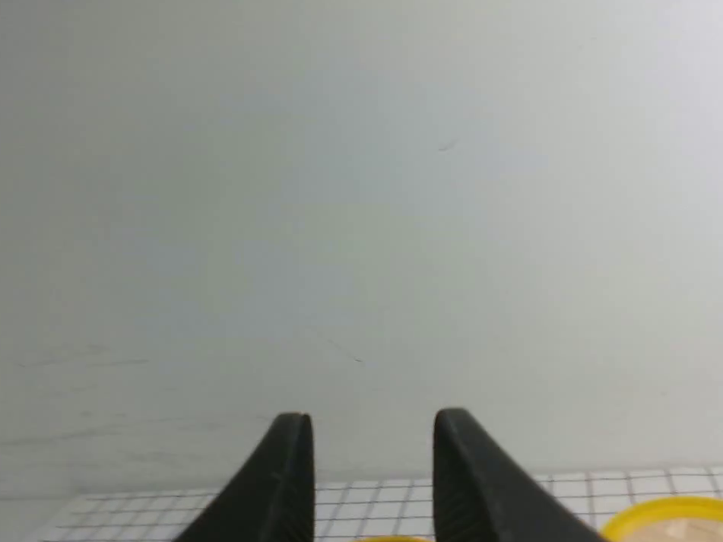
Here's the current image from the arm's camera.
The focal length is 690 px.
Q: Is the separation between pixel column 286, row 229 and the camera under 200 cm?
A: yes
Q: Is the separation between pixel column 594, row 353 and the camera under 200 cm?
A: yes
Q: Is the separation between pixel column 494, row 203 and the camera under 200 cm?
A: yes
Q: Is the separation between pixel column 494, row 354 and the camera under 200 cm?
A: yes
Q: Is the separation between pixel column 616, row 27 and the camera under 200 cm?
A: yes
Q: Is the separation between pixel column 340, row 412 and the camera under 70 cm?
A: no
